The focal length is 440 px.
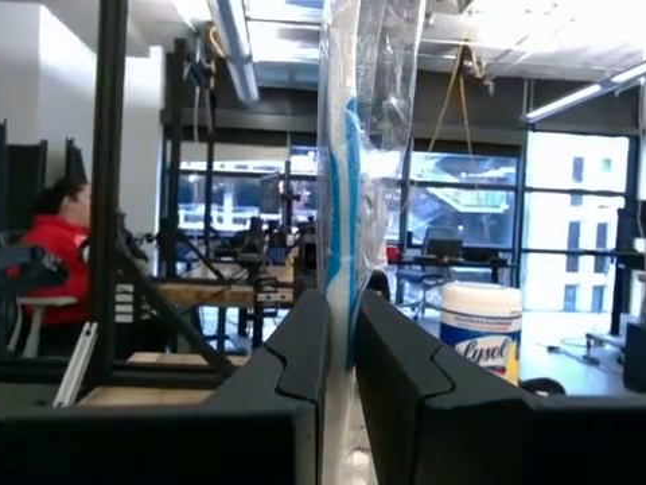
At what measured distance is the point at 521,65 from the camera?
4520 mm

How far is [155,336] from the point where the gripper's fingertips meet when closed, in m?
1.857

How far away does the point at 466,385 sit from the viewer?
63 mm

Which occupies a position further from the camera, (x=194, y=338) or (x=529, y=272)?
(x=529, y=272)

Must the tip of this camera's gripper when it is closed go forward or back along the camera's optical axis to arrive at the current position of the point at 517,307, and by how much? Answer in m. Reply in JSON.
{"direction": "forward", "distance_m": 0.472}

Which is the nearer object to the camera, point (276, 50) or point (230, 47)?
point (230, 47)

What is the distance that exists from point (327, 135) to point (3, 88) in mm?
4243

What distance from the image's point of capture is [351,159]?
0.323 ft

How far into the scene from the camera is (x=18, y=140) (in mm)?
3358

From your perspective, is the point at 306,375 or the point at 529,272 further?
the point at 529,272

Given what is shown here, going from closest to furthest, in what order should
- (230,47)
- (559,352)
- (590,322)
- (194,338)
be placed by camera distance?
1. (194,338)
2. (230,47)
3. (559,352)
4. (590,322)

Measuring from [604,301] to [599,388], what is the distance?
223.7cm

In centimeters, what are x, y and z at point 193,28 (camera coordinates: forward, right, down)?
(381.0, -115.7, -190.0)

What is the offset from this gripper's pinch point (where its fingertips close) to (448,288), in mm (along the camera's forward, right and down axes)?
(509, 169, 47)

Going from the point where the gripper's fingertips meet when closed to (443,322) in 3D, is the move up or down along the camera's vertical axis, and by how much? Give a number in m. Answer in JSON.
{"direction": "down", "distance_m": 0.092}

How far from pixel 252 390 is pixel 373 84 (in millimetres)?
70

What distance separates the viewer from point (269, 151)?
185.13 inches

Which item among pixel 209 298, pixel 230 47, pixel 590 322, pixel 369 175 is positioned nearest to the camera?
pixel 369 175

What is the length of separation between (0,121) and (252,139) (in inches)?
89.27

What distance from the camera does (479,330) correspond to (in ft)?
1.876

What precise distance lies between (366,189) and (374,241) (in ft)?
0.040

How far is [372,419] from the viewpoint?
8.6cm

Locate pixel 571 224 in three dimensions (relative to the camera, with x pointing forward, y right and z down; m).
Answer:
(4.951, 2.758, -0.203)

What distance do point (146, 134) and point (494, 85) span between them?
12.191 ft

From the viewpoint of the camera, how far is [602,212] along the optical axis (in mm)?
4929

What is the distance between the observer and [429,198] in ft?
16.363

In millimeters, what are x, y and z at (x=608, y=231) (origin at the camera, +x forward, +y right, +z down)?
(4926, 3157, -127)
